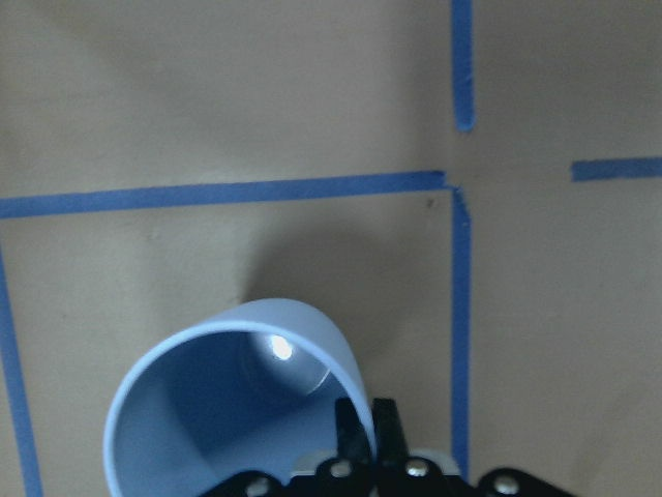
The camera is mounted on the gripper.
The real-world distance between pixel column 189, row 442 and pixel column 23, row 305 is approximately 5.4 in.
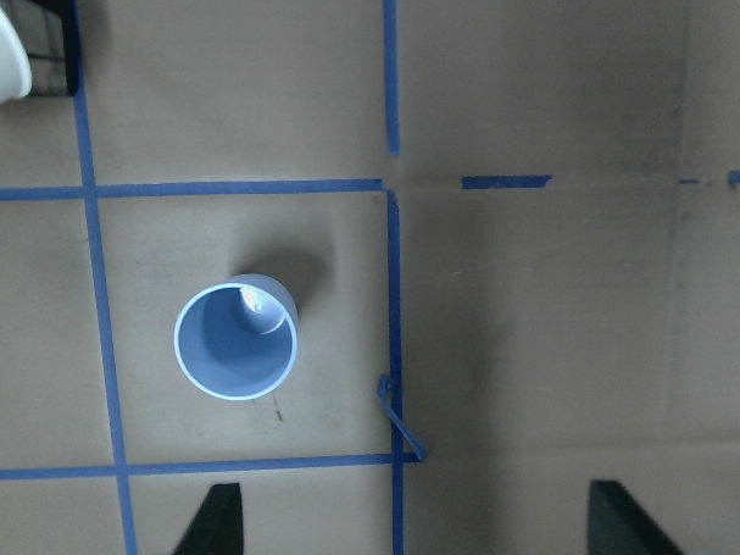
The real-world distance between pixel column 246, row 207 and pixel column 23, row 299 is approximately 7.8 in.
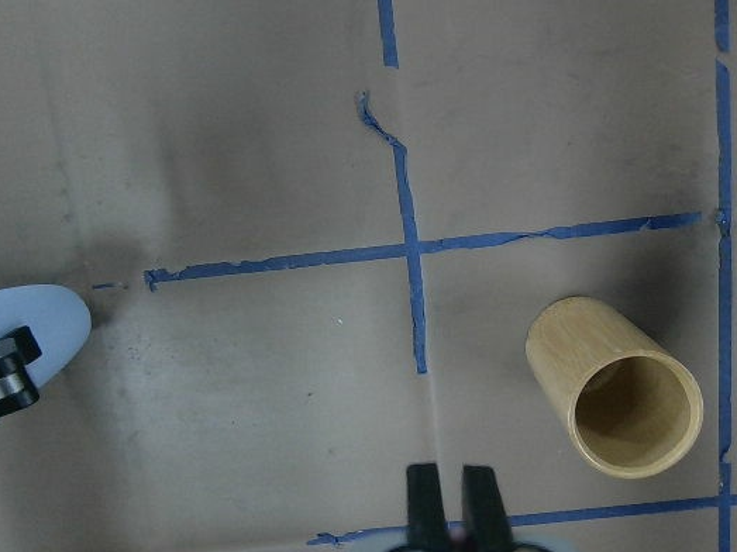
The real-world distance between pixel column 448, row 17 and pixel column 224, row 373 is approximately 12.7 in.
